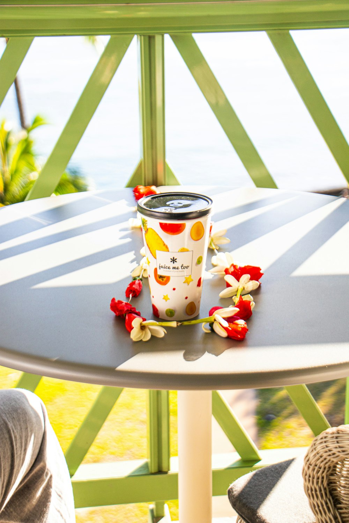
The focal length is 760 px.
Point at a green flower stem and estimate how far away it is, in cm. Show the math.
Position in the image: (184, 323)
Opposite edges: (146, 324), (214, 319)
Span in pixels = √((214 − 146)² + (324 − 319)²) = 68 px
Physical span ≈ 8.2 cm
Distance from the camera = focal length × physical span / span in pixels = 760 × 8.2 / 68 = 91.6 cm
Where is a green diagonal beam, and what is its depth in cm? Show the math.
Position in the image: (80, 116)
Opposite edges: (32, 199), (129, 34)
Span in pixels = √((129 − 32)² + (199 − 34)²) = 191 px
Physical span ≈ 41.5 cm
Distance from the camera = focal length × physical span / span in pixels = 760 × 41.5 / 191 = 165.1 cm
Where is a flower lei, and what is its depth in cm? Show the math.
Position in the image: (217, 313)
Opposite edges: (112, 298), (252, 298)
Span in pixels = 252 − 112 = 140 px
Physical span ≈ 17.7 cm
Distance from the camera = focal length × physical span / span in pixels = 760 × 17.7 / 140 = 96.1 cm
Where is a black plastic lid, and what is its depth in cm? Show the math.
Position in the image: (175, 205)
Opposite edges: (137, 206), (211, 205)
Span in pixels = √((211 − 137)² + (206 − 205)²) = 74 px
Physical span ≈ 9.0 cm
Distance from the camera = focal length × physical span / span in pixels = 760 × 9.0 / 74 = 92.4 cm
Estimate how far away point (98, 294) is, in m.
1.028
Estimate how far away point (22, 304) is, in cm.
99.9
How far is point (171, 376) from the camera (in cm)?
83.7
